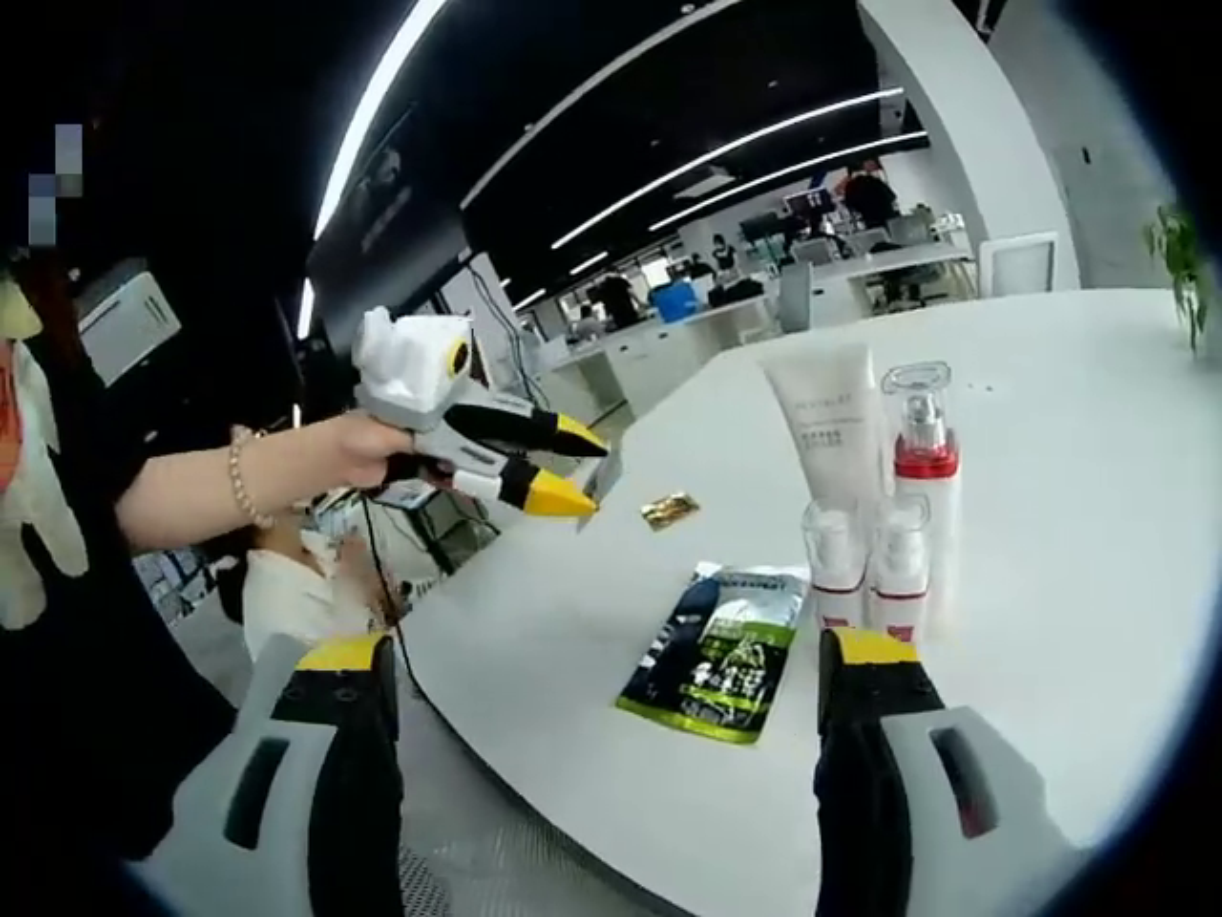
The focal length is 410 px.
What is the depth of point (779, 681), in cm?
21.9
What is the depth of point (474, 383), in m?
0.318
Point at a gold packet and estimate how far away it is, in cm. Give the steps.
Position in the image: (673, 507)
Endpoints: (647, 521), (689, 497)
Size in pixels = √((689 - 647)² + (521 - 497)²) = 48 px
Actual size ≈ 6.1 cm
Distance = focal length · actual size / size in pixels = 410 · 6.1 / 48 = 52.1 cm
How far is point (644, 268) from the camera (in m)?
5.107
